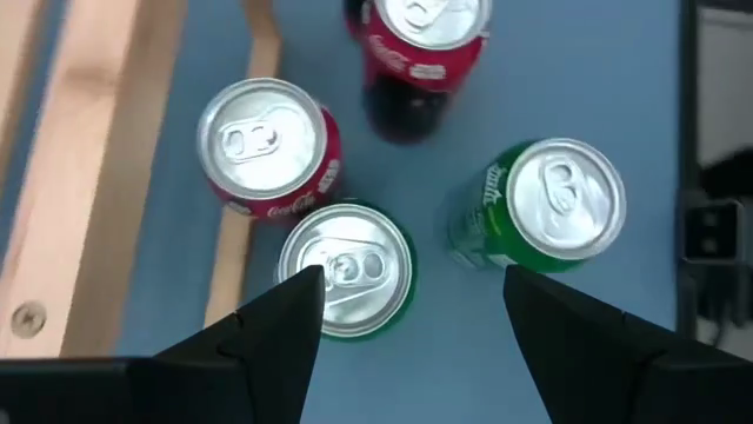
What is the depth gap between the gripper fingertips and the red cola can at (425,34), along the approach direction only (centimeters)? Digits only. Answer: 9.9
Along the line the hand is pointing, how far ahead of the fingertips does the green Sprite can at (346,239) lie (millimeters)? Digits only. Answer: 50
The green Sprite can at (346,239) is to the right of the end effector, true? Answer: nope
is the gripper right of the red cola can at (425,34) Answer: nope
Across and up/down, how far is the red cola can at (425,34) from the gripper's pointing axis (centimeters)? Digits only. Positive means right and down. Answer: 1.1, -7.4
